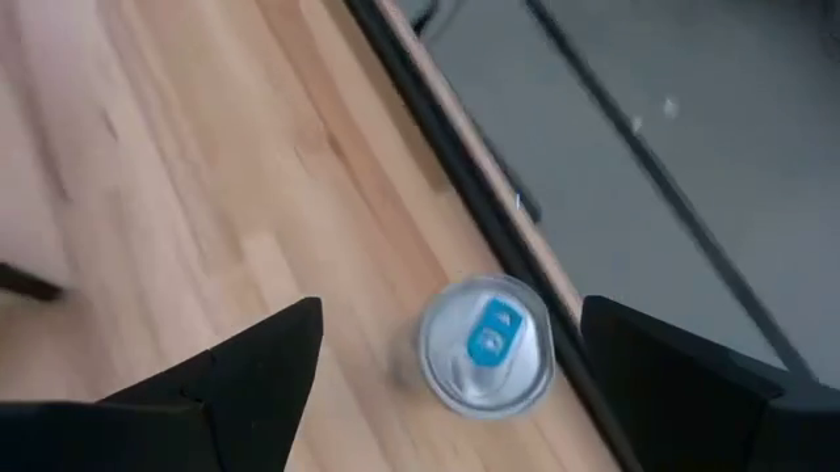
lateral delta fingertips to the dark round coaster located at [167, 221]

This photo doesn't show any dark round coaster.

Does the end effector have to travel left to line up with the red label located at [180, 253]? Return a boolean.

There isn't a red label in this view.

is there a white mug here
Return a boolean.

false

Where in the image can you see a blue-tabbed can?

[486, 346]

